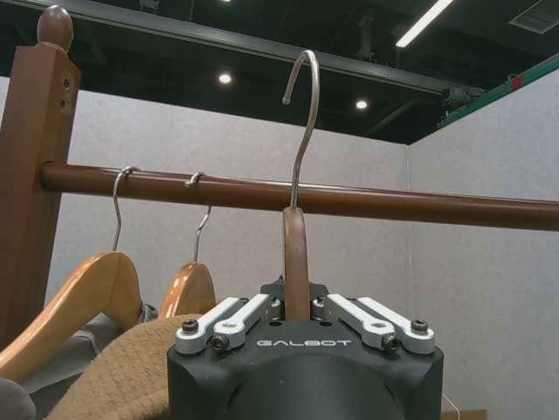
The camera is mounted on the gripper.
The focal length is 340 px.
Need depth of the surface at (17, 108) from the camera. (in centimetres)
30.1 cm, roughly.
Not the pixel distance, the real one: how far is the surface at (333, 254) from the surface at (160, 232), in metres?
The distance is about 0.510 m.
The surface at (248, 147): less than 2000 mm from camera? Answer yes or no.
yes
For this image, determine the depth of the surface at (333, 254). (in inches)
I'd estimate 40.8 in.
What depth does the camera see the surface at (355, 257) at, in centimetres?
105.6 cm or so.
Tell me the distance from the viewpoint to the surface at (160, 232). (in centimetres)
That's 96.4 cm.
